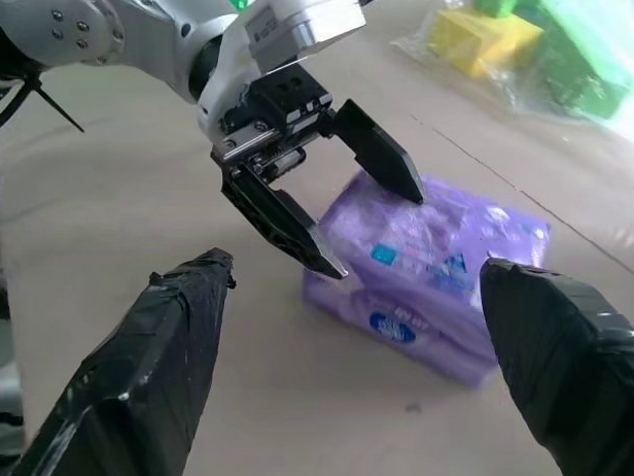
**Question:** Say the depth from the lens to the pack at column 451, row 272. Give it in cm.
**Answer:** 20.6

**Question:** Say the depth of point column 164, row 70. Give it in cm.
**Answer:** 23.6

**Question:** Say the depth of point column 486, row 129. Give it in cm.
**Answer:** 40.8

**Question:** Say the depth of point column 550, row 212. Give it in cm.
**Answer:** 32.5

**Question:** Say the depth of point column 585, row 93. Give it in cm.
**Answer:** 41.3

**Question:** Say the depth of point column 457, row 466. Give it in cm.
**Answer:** 18.6

